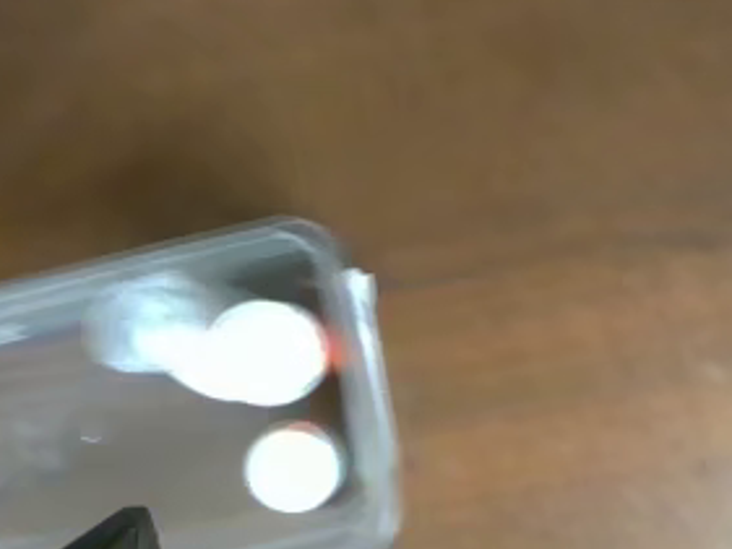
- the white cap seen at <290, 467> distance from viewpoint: 30.4 centimeters
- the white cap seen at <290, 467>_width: 3.5 centimeters
